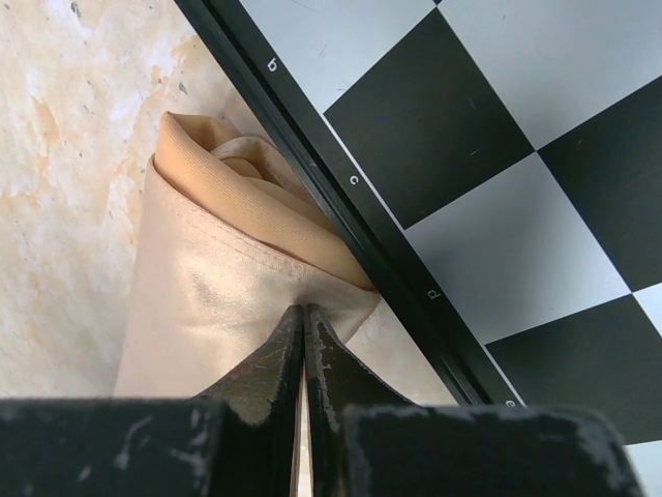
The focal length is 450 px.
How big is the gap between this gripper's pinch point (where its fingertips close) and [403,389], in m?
0.046

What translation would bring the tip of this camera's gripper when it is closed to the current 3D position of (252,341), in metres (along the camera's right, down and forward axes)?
(-0.018, 0.010, 0.005)

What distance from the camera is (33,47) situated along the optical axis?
0.183 meters

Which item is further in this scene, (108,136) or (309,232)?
(108,136)

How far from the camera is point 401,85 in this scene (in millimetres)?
100

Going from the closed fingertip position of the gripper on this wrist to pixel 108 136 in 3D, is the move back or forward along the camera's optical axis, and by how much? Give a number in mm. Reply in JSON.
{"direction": "forward", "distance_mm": 33}

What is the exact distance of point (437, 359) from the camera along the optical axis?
12.1 cm

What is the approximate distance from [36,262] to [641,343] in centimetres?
28.3

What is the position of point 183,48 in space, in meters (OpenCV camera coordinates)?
(-0.050, -0.067, 0.148)

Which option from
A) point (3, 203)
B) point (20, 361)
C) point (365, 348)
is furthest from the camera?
point (20, 361)

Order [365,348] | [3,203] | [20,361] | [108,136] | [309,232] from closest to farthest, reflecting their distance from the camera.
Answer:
[309,232], [365,348], [108,136], [3,203], [20,361]

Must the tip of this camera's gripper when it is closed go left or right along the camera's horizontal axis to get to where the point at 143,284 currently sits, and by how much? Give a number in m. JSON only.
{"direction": "left", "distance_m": 0.064}

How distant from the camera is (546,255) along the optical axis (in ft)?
0.324

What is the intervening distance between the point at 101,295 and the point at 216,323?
0.110 meters

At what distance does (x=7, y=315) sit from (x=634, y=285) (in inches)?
13.98

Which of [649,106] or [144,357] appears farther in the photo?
[144,357]

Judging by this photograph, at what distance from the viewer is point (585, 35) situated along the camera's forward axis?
81 millimetres

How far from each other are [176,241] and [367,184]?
0.070 m

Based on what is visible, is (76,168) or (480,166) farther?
(76,168)

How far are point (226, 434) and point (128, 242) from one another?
19.0 centimetres

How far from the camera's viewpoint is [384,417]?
1.29 inches

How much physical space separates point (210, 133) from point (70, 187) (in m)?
0.104

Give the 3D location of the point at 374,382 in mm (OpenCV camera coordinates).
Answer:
(8, 25, 85)

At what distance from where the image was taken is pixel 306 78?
110mm

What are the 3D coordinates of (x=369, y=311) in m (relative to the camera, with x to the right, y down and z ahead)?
(0.012, 0.020, 0.141)

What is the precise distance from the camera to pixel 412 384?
0.156 metres

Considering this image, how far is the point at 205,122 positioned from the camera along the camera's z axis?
0.485ft
